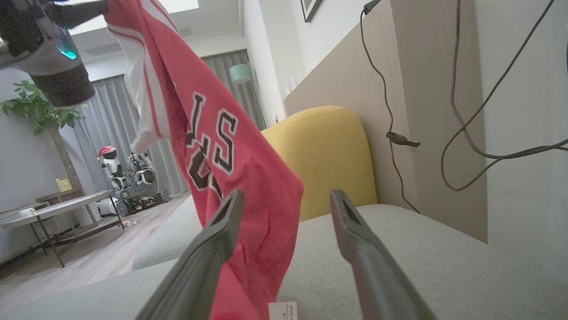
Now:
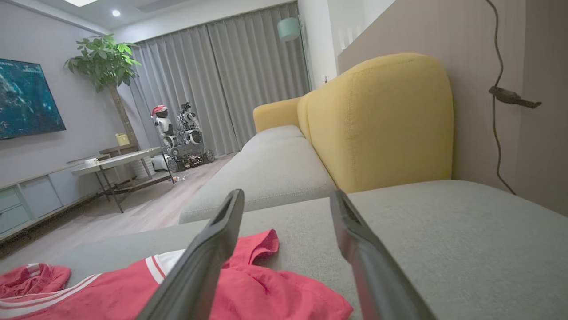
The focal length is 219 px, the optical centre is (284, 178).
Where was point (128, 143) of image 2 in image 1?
[70, 188]
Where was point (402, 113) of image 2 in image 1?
[329, 153]
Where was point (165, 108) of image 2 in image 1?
[113, 149]
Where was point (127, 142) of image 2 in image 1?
[69, 187]
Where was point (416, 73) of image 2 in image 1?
[336, 122]
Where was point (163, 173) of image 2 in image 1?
[111, 218]
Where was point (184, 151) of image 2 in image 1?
[135, 193]
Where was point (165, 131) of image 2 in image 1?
[113, 173]
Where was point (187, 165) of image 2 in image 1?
[139, 207]
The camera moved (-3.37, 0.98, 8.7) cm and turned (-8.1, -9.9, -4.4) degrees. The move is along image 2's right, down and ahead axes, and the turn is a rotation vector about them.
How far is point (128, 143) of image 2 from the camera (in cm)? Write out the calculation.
Match in image 1: (70, 188)
Lens distortion: too large to triangulate
Estimated depth ≈ 287.0 cm
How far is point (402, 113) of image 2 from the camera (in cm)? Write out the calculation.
Match in image 1: (329, 153)
Lens distortion: small
With the camera's turn undone = (329, 153) rotated by (8.1, 9.9, 4.4) degrees = (375, 124)
Disparity in x = 375 - 402 = -27 px
Pixels from centre = 375 - 284 = 91 px
Depth = (focal length · move right - pixels from centre · move ahead) / disparity = (219 · (-3.37) - 91 · 8.7) / (-27) = (-738.03 - 791.7) / (-27) = -1529.73 / (-27) = 56.7 cm
